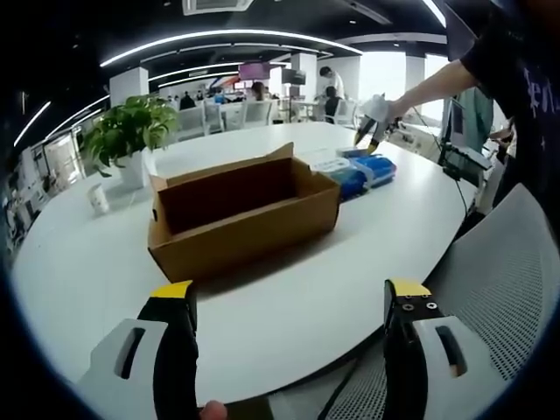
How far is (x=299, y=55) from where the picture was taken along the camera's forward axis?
187.98 inches

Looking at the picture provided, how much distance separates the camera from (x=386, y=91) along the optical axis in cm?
406.9

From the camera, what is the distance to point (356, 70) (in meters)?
4.543

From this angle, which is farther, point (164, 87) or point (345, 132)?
point (164, 87)

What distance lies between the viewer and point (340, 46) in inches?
157.55

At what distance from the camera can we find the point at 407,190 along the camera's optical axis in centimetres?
45.4

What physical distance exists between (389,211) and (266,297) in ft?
1.041

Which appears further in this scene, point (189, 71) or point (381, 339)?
point (189, 71)

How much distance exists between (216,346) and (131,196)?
53.7 centimetres

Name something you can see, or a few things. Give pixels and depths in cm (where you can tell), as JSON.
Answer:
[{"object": "brown shoe box", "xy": [245, 214]}, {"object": "white table", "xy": [79, 262]}, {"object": "blue packs", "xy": [363, 173], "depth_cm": 42.6}, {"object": "green plant", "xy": [131, 127]}]

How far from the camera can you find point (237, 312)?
199 mm

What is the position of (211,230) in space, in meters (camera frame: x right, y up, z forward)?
(-0.089, -0.033, 0.202)

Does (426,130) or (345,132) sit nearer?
(345,132)

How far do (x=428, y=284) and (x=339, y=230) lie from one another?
194 mm

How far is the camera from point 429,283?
8.38 inches

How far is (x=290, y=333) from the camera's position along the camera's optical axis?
17.8 cm

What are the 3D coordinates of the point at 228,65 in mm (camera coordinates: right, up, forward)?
(-2102, 4874, 5042)

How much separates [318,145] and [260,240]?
0.619 metres
